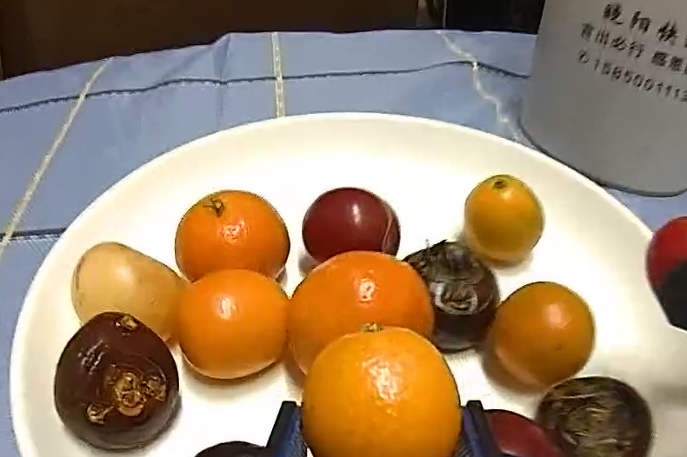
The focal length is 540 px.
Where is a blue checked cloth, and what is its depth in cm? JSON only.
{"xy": [12, 147], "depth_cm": 30.0}
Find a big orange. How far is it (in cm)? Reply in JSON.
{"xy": [379, 413], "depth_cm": 10.1}
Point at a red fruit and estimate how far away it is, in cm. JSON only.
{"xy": [345, 218], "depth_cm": 20.1}
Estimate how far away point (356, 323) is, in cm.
15.7
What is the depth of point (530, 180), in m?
0.257
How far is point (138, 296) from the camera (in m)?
0.163
